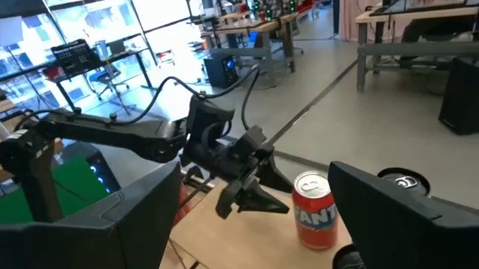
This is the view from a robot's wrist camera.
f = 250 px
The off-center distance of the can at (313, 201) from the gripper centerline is 0.093 m right.
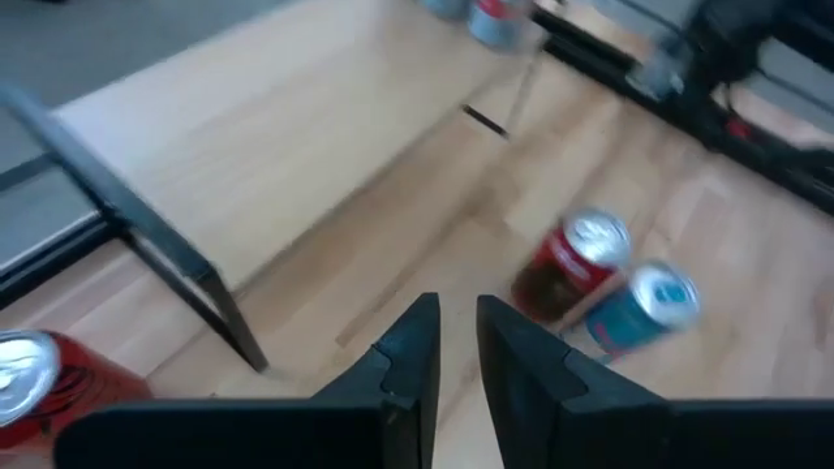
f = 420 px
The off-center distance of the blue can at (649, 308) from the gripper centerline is 0.149 m right.
